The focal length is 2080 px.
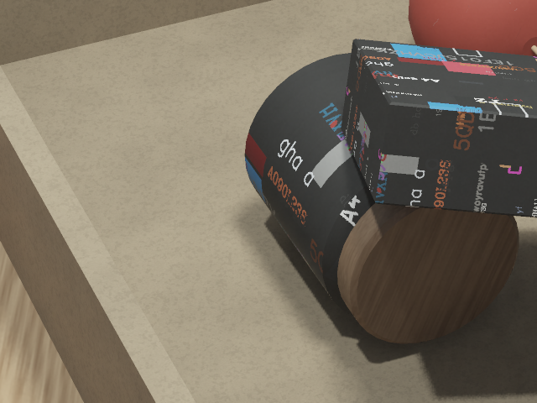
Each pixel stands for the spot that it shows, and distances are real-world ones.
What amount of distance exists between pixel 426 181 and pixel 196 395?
13.7 centimetres

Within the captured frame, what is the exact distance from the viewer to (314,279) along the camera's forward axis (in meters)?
0.83

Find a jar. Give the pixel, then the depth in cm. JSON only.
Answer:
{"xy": [361, 238], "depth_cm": 75.8}

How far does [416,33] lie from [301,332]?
0.559 ft

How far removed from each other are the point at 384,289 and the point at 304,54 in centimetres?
22.1

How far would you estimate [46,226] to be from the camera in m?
0.76

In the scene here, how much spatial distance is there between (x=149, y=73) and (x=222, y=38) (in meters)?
0.04

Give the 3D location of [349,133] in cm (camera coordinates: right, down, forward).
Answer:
(3.0, -2.5, 76.5)

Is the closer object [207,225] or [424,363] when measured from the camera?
[424,363]

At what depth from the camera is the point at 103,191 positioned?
882 millimetres

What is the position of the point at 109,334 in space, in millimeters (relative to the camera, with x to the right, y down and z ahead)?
(-54, 45, 709)

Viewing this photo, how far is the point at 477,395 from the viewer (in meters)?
0.78

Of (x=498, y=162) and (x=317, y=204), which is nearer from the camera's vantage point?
(x=498, y=162)

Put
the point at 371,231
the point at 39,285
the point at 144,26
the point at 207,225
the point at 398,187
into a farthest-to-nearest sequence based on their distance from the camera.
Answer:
1. the point at 144,26
2. the point at 207,225
3. the point at 39,285
4. the point at 371,231
5. the point at 398,187

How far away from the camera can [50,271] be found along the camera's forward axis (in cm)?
77.8

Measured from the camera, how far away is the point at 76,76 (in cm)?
95.2

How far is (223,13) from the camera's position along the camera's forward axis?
3.257 ft

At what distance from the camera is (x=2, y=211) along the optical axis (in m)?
0.84
